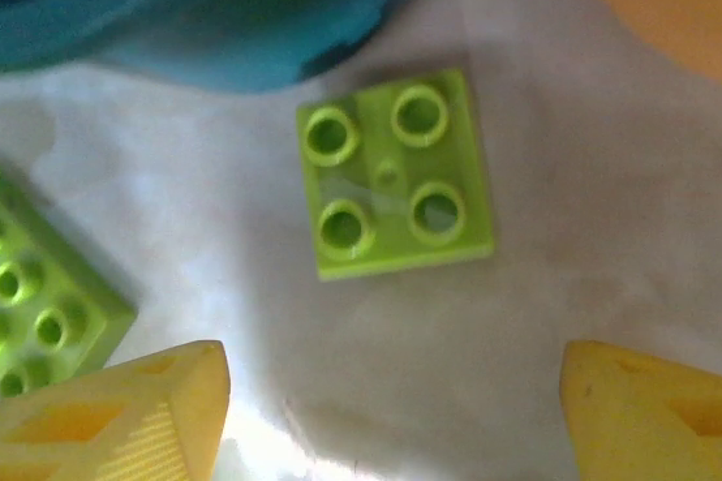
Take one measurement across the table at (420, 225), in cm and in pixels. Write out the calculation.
Physical size ≈ 13.7 cm
Endpoints: (137, 356), (718, 88)
Size in the image = √((718 − 137)² + (356 − 88)²) = 640 px
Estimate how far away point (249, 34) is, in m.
0.07
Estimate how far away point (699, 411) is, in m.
0.07
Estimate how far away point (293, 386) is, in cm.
11.0
